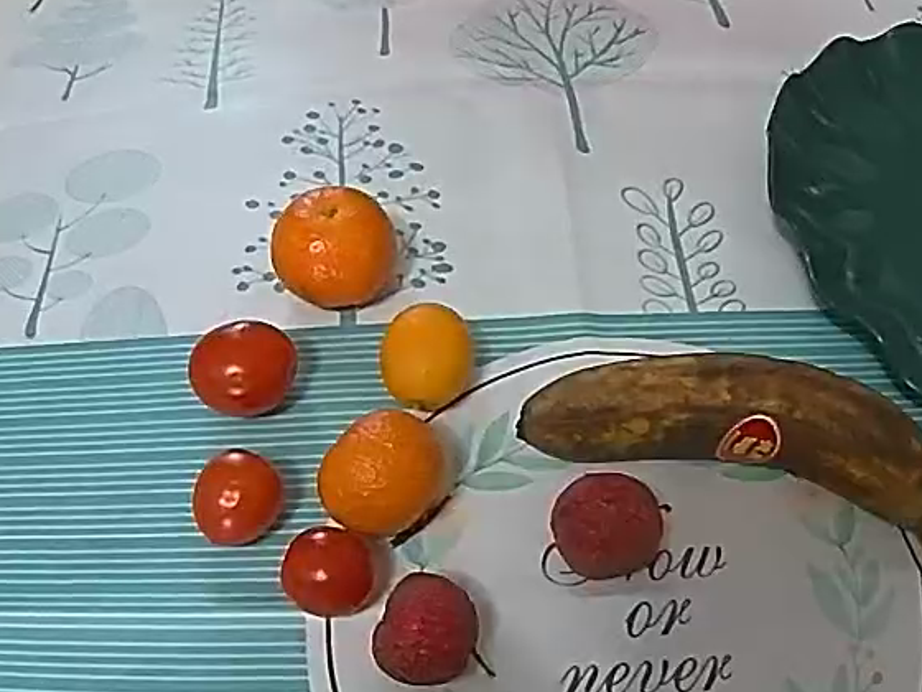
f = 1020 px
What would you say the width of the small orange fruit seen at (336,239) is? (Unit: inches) 1.7 in
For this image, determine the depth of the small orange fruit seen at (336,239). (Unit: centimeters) 35.2 cm
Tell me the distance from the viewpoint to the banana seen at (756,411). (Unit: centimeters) 30.8 cm
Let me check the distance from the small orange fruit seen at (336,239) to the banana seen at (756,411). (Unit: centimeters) 15.5 cm
